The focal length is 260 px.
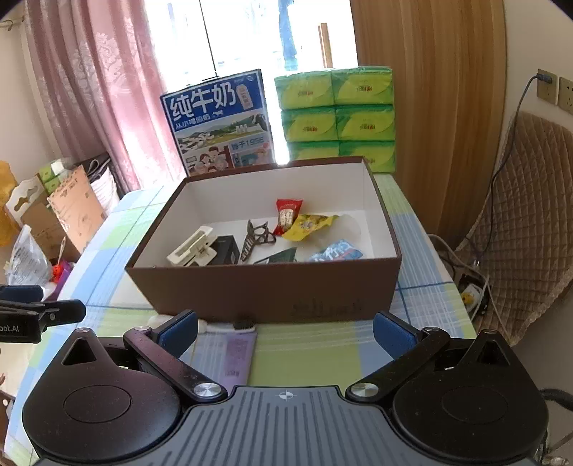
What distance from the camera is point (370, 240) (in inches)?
17.40

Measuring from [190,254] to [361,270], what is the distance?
0.248 meters

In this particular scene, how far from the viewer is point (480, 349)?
63 millimetres

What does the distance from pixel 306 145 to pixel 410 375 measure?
1.989ft

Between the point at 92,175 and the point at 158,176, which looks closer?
the point at 92,175

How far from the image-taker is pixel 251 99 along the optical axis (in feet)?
1.757

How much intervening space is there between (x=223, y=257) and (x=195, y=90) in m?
0.368

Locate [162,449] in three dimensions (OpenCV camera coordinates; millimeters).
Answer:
(-23, 40, 34)

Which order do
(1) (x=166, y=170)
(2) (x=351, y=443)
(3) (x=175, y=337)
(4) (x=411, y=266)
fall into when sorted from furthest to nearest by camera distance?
1. (1) (x=166, y=170)
2. (4) (x=411, y=266)
3. (3) (x=175, y=337)
4. (2) (x=351, y=443)

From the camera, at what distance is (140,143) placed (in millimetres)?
1462

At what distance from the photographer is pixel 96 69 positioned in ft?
3.533

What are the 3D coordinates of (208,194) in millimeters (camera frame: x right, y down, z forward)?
(-153, -77, 510)

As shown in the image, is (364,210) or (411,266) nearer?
(411,266)

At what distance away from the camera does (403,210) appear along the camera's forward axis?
49.6 cm

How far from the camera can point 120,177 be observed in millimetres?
1509

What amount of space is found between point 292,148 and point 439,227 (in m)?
0.621

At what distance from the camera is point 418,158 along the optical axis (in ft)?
2.328

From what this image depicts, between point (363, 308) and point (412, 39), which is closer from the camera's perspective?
point (363, 308)

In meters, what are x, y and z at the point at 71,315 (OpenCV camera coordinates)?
(-0.169, 0.062, 0.153)

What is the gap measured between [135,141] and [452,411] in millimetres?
1835

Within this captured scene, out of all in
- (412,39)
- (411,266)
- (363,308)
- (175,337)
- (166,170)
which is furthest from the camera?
(166,170)

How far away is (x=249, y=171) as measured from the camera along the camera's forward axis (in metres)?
0.476

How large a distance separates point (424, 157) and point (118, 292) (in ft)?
2.806
